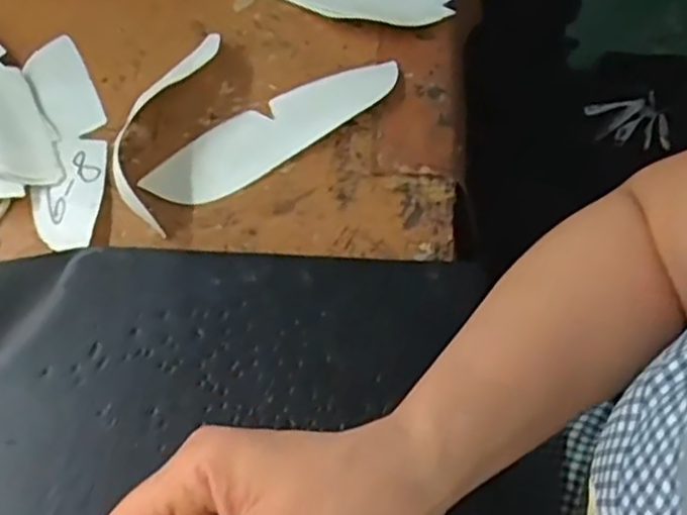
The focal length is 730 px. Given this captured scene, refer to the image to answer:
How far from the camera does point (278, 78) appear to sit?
556 millimetres

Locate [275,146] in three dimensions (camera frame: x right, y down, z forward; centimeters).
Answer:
(-4.9, -7.9, 52.6)

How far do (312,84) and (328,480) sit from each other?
0.341 m

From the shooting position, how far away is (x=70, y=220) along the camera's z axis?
48.3cm

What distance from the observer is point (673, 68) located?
48.41 inches

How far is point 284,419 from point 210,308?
82 mm

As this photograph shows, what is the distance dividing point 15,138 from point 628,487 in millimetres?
438

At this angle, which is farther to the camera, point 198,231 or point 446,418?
point 198,231

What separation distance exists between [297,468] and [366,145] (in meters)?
0.292

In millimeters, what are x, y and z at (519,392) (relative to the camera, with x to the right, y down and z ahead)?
(75, 58, 313)

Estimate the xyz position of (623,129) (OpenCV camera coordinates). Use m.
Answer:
(0.460, -0.210, 1.203)

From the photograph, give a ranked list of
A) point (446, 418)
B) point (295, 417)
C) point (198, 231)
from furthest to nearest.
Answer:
point (198, 231) → point (295, 417) → point (446, 418)

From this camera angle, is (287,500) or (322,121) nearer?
(287,500)

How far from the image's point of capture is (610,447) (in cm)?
29.1

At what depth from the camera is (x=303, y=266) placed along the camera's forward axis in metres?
0.450

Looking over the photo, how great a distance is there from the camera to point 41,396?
41.1 centimetres

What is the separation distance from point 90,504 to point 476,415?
213 millimetres

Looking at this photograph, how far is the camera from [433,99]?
53.4cm

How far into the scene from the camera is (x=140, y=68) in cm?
56.5

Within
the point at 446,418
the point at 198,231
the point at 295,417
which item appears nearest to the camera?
the point at 446,418

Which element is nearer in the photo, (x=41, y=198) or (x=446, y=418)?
(x=446, y=418)

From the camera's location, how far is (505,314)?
34.0cm

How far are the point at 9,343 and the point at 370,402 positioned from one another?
21.1 cm
